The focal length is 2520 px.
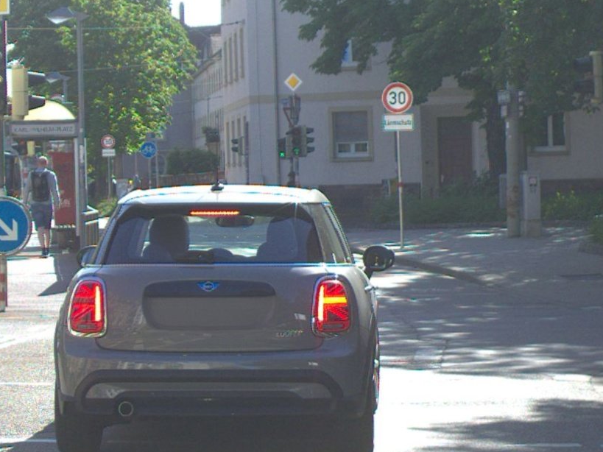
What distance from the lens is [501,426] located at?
50.6ft

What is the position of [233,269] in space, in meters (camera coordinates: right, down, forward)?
(-0.35, 0.22, 12.73)

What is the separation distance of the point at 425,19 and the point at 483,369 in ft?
183

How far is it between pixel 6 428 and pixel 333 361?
3002 mm

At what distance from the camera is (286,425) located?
12.6 meters

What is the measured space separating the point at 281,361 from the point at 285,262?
1.74 feet

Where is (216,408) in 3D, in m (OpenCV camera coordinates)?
(-0.43, 0.91, 12.60)

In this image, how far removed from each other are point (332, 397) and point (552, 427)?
306 centimetres

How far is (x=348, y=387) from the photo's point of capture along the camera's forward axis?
12562 mm

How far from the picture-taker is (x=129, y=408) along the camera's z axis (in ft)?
41.7

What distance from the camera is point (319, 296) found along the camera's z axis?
12.7 metres

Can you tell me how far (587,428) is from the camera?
15.3 meters

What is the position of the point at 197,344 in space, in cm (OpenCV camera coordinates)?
(-52, 59, 1267)

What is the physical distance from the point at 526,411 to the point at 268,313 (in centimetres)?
399

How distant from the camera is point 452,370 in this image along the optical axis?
64.4ft

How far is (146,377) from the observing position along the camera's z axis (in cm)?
1262

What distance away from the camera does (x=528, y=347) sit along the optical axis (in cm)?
2191
